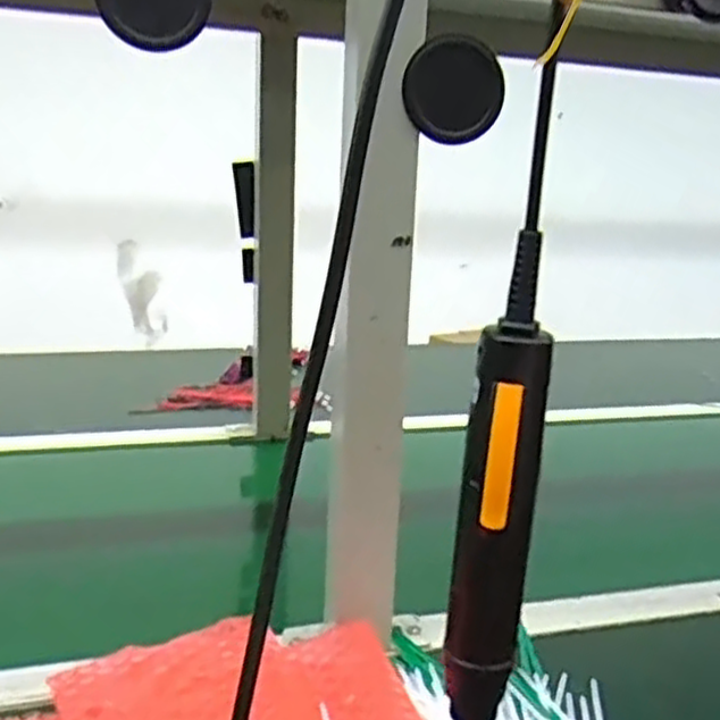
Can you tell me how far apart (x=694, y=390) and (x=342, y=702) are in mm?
1325

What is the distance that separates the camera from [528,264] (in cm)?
34.0

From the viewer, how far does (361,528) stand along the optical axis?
0.58m

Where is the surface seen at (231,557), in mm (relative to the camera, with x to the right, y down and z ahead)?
(-160, 246, 1070)

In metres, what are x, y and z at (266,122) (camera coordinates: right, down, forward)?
(-0.101, -0.259, 0.918)

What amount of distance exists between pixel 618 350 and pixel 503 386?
132.5 cm

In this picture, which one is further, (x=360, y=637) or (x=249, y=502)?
(x=249, y=502)

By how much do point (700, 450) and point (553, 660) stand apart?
629mm

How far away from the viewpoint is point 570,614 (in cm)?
64.0

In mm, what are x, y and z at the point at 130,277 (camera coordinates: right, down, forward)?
(-714, -258, 2681)

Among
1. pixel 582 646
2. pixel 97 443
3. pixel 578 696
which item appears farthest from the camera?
pixel 97 443

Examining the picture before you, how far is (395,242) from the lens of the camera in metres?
0.52

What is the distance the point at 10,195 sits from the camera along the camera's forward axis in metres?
2.56

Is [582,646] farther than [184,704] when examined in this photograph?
Yes

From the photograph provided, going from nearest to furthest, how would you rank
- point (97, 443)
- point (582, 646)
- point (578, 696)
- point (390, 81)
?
point (390, 81)
point (578, 696)
point (582, 646)
point (97, 443)

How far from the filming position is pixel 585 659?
579 millimetres

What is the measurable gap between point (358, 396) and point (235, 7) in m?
0.56

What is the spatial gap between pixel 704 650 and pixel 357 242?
38.6cm

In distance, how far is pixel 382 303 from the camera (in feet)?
1.72

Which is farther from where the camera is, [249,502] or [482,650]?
[249,502]

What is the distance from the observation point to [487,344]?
0.34 metres

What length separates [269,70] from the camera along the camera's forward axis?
35.92 inches

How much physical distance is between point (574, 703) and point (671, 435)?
2.115 feet
